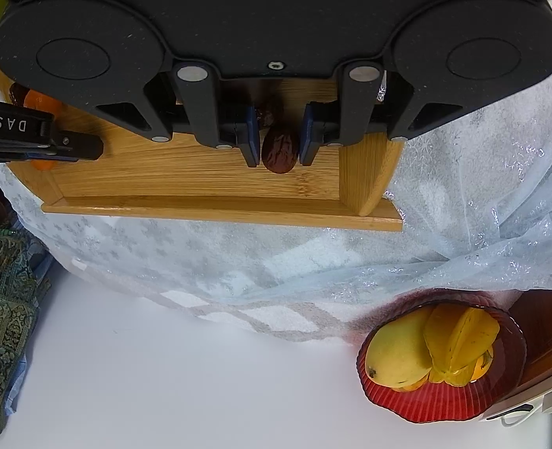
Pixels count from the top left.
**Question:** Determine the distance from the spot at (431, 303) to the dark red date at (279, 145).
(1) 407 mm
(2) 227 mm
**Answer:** 2

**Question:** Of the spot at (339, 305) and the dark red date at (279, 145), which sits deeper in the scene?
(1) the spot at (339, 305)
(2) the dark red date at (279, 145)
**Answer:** 1

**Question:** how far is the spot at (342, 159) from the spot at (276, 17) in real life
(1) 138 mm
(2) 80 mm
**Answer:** 1

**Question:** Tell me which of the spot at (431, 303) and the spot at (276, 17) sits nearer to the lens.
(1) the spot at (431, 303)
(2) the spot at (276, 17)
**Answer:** 2

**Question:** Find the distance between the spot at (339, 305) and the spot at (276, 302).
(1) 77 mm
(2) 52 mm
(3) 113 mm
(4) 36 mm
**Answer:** 1

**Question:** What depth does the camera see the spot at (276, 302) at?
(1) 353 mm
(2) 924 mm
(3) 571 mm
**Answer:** 1

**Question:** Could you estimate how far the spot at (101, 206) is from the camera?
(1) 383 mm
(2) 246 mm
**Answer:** 2

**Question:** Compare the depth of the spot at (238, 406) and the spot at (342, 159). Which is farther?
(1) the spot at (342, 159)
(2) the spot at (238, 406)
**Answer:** 2

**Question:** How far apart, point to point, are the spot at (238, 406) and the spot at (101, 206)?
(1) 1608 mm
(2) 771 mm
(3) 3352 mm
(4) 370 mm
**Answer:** 4

